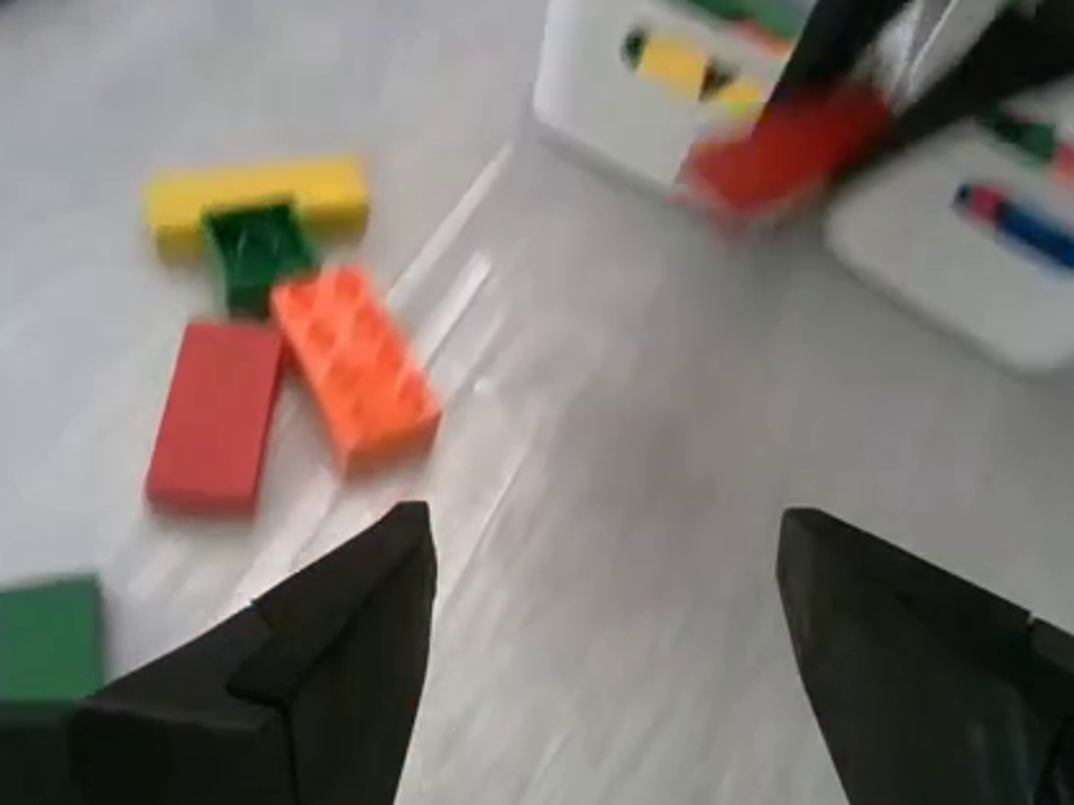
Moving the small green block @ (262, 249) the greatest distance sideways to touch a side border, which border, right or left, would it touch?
right
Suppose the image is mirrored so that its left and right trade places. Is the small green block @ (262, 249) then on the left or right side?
right
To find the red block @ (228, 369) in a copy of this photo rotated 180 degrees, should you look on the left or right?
right
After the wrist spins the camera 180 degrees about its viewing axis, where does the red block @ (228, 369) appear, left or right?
right
